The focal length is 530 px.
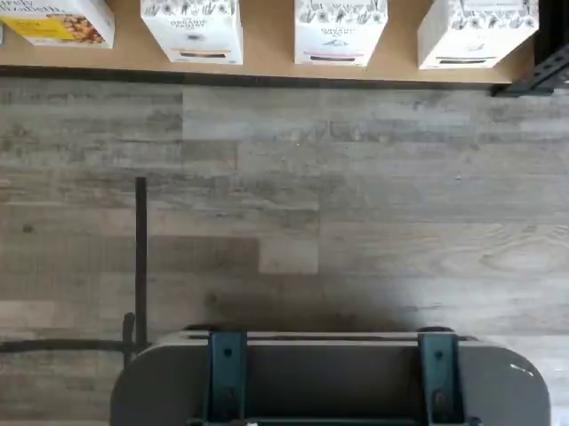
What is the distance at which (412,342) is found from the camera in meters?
0.63

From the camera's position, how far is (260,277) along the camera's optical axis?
94.4cm

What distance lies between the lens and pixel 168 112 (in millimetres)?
957

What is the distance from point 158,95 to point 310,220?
13.82 inches

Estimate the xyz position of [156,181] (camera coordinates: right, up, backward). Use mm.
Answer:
(-240, 73, -951)

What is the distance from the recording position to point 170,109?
37.69 inches

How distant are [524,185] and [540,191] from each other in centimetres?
3.1

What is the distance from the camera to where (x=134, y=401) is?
61.3 cm

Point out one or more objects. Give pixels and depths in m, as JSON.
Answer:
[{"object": "dark mount", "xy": [228, 377], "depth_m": 0.592}]

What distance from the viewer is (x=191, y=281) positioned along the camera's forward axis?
3.099ft

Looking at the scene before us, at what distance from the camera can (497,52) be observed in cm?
80.2

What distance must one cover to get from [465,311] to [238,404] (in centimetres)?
51.0

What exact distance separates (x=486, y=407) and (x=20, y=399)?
2.538ft

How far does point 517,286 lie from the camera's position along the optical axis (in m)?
0.95

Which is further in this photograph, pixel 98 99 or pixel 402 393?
pixel 98 99

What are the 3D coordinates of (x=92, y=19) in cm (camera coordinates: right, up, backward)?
(-29.0, 29.5, -78.2)

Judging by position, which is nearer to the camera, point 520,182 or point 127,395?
point 127,395
